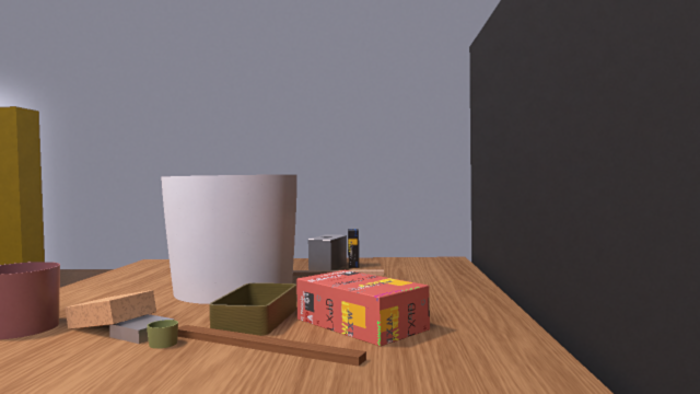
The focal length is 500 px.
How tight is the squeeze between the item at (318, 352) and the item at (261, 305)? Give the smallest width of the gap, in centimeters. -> 0.7
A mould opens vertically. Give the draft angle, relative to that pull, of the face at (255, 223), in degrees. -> 4
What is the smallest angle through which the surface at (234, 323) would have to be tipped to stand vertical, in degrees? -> 0
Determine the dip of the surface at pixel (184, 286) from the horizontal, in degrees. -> 85
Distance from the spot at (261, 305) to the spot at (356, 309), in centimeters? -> 10.8
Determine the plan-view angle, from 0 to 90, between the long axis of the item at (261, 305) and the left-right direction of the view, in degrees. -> 80
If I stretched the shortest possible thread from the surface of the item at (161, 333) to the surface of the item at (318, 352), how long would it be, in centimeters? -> 1.1
